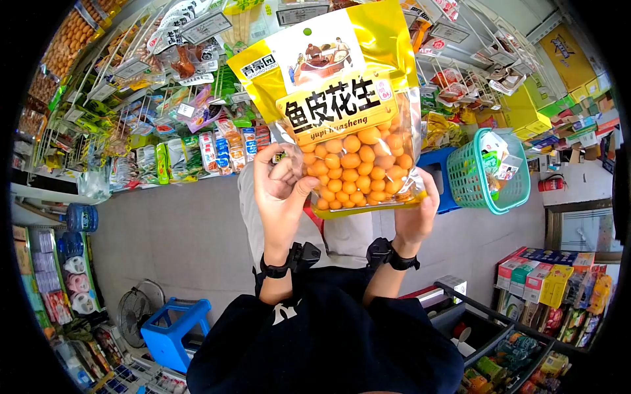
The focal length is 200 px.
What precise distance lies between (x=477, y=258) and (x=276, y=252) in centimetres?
158.6

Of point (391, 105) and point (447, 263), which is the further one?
point (447, 263)

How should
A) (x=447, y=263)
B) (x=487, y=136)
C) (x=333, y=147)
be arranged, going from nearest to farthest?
(x=333, y=147)
(x=487, y=136)
(x=447, y=263)

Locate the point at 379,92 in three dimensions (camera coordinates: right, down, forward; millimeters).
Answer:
(52, -89, 156)

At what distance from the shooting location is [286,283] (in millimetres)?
358

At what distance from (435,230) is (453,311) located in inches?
21.80

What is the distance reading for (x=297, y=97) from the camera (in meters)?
0.169

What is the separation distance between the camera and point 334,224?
59.5 centimetres

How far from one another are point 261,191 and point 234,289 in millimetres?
1137

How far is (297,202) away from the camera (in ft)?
0.771

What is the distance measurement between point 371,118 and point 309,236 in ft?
1.545

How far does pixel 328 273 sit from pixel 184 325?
0.877m

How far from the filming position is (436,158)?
841mm

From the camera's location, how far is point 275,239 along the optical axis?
0.823 ft

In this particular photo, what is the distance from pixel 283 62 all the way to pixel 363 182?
0.149m

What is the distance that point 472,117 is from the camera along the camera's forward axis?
0.799m

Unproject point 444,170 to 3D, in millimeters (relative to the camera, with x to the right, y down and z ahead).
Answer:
(552, -107, 772)

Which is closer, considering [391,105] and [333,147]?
[391,105]

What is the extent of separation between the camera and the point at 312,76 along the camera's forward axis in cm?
15.8

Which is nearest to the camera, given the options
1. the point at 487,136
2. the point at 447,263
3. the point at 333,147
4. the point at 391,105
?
the point at 391,105

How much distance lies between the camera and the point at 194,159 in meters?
0.844

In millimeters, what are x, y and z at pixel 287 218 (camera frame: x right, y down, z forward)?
(-38, 29, 234)
